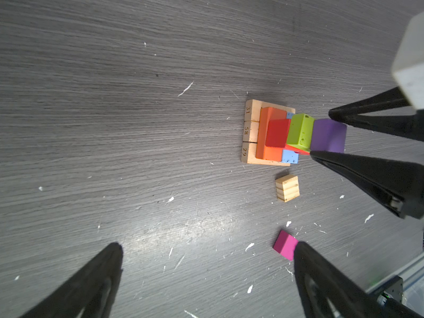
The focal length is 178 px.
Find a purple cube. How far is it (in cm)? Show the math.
Pixel: (328, 135)
Edge pixels: (312, 133), (345, 137)
Apparent span = √((345 - 312)² + (137 - 133)²) = 33 px
True span ≈ 3.3 cm
Distance = focal length · true span / apparent span = 178 · 3.3 / 33 = 17.8 cm
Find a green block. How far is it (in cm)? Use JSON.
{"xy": [300, 131], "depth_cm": 17.3}
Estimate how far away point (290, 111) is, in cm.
24.7
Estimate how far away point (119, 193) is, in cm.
17.9
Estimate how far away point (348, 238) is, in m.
0.35
